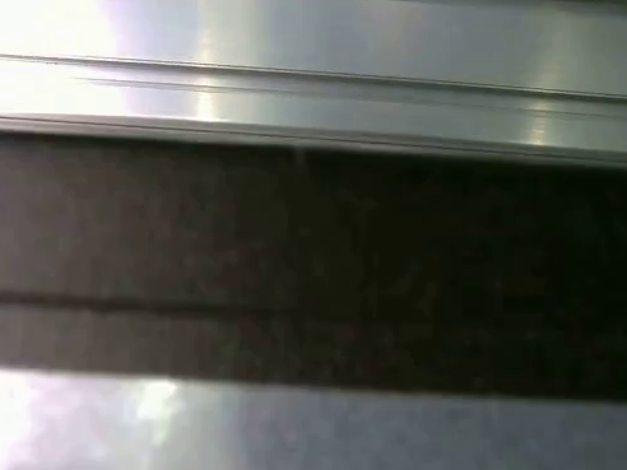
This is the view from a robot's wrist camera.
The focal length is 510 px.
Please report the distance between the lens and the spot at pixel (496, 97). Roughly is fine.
It's 20 cm away.
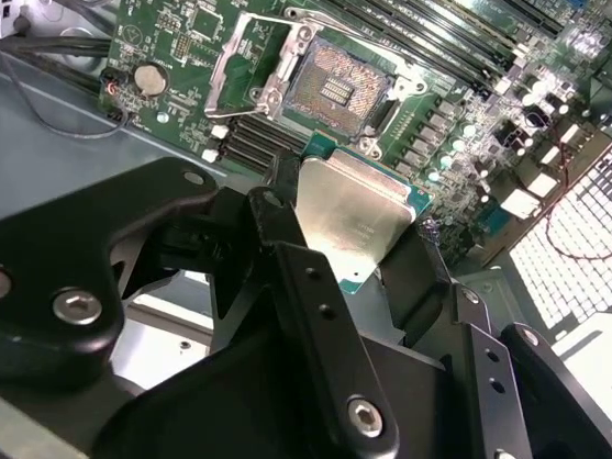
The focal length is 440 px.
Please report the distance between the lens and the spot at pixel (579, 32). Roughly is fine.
It's 26 cm away.
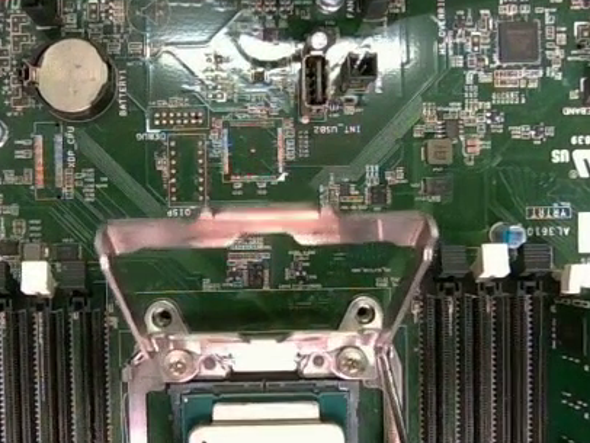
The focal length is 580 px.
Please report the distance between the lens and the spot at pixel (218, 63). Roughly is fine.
It's 16 cm away.
